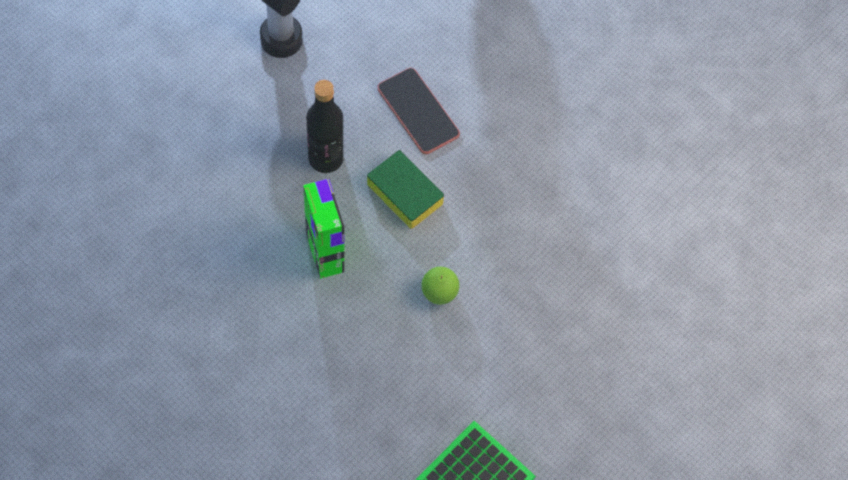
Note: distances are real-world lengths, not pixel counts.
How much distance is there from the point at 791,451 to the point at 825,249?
0.363 m

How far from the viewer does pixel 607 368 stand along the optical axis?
2.517 meters

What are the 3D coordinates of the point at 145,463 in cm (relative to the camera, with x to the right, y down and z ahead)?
(-42.8, 34.4, 241.8)

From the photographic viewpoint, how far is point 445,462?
7.947ft

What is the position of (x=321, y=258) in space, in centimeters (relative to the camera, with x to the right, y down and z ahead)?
(-16.2, 2.9, 249.0)

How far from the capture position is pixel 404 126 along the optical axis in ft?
8.791

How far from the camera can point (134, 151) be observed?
8.677ft

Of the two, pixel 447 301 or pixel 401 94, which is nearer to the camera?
pixel 447 301

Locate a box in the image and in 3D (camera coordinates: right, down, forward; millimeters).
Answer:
[324,228], at (-152, -18, 2402)

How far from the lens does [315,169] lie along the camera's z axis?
2.642 meters

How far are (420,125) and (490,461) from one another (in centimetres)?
60.3

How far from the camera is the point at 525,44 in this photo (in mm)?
2768

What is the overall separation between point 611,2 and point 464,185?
18.06 inches

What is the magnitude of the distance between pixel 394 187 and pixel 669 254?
1.539 feet

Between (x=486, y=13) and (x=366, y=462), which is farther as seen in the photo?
(x=486, y=13)

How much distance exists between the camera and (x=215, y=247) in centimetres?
257.7

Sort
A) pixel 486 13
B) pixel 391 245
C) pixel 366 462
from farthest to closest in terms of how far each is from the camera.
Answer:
1. pixel 486 13
2. pixel 391 245
3. pixel 366 462

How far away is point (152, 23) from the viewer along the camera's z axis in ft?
9.030

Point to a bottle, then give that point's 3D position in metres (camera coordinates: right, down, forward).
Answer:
[325,130], at (-0.157, -0.175, 2.513)
